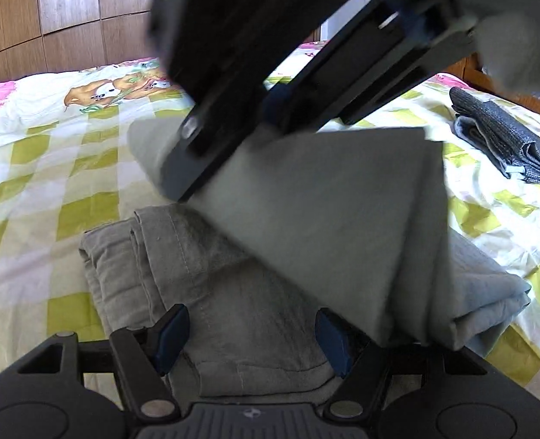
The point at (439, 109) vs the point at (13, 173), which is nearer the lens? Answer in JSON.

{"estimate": "point at (13, 173)"}

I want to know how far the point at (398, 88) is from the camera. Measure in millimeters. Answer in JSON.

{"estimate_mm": 118}

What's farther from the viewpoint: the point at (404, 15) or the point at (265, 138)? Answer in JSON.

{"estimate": "point at (265, 138)"}

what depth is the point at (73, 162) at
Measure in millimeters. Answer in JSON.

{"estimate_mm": 319}

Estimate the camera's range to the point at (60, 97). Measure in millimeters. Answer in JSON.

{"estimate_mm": 639}

